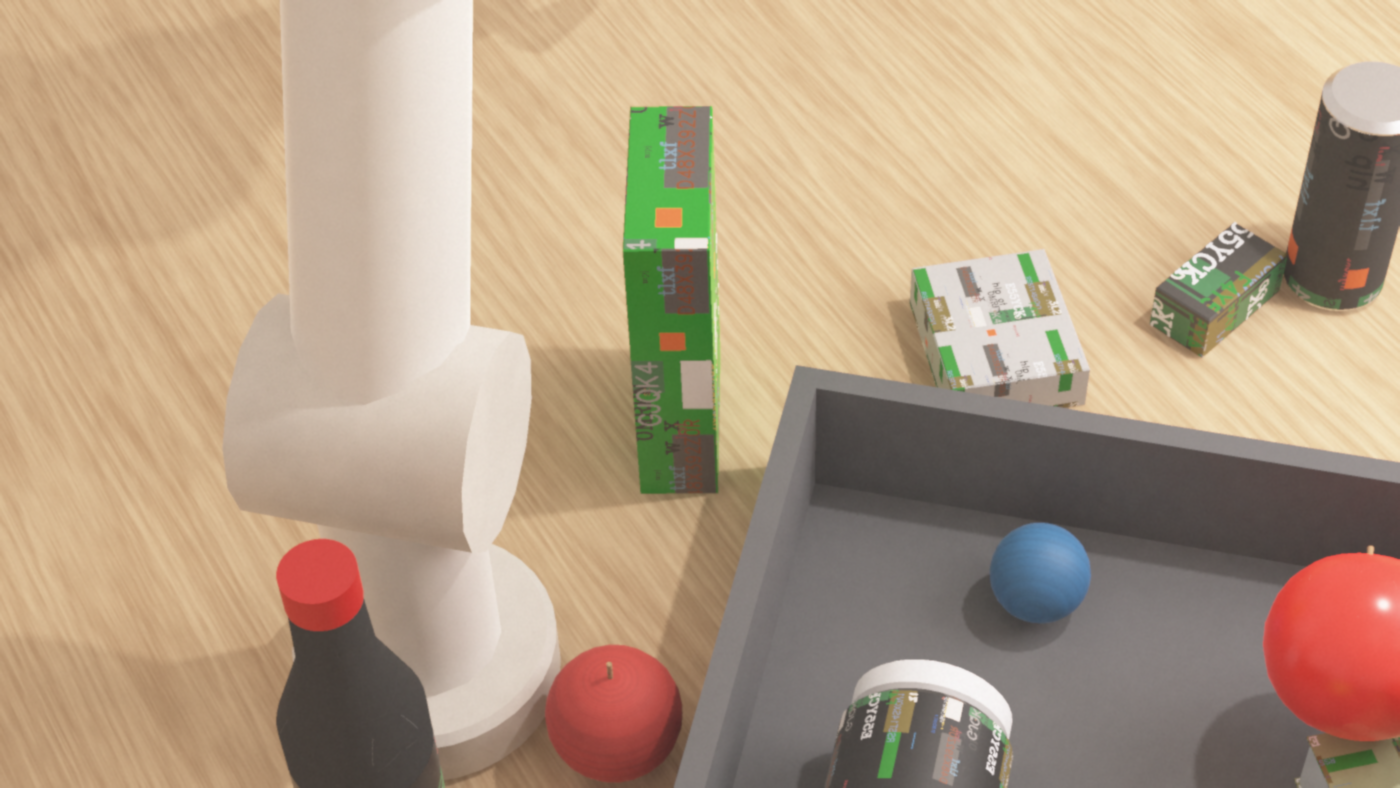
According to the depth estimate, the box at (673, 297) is 108.5 centimeters from the camera.
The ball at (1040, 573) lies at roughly 109.9 centimeters from the camera.
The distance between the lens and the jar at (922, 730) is 100.4 centimeters.
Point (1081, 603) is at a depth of 113.9 centimeters.
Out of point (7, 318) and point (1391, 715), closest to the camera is point (1391, 715).
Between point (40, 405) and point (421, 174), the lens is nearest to point (421, 174).
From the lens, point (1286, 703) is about 103.0 centimeters away.
